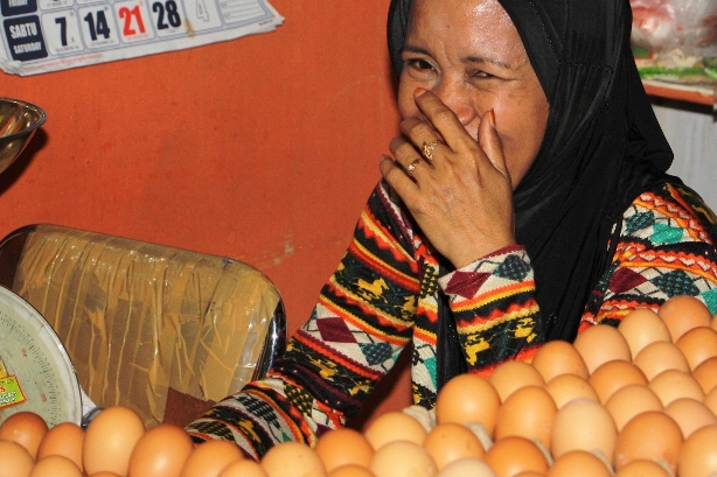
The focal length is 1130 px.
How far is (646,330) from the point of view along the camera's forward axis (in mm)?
1387

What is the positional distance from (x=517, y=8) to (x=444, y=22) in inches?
4.7

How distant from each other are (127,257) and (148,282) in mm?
82

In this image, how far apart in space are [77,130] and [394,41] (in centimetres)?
112

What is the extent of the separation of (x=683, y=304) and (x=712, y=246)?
1.27 ft

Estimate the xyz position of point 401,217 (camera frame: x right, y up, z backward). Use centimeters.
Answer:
(8, 4, -204)

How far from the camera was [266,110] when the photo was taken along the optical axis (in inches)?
127

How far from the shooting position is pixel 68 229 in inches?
94.1

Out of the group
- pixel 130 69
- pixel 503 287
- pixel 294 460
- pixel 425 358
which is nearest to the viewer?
pixel 294 460

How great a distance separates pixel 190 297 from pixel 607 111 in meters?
0.83

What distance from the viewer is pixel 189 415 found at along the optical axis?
7.04 feet

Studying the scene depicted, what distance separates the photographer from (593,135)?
6.44 ft

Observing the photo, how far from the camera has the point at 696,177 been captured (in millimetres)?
3767

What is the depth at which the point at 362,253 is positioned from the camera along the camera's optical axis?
2.07m

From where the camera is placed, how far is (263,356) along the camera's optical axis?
2010 mm

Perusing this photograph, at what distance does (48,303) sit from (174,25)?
95 cm

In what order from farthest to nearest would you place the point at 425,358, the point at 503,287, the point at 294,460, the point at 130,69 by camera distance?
1. the point at 130,69
2. the point at 425,358
3. the point at 503,287
4. the point at 294,460

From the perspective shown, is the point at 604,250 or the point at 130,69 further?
the point at 130,69

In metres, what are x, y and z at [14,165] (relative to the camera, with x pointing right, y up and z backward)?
(-0.83, 0.18, -2.74)

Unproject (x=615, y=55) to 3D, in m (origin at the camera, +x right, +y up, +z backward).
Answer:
(0.45, 0.32, -1.94)

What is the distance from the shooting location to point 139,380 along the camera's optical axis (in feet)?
7.29

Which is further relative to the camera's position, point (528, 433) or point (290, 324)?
point (290, 324)

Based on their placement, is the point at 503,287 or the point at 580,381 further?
the point at 503,287
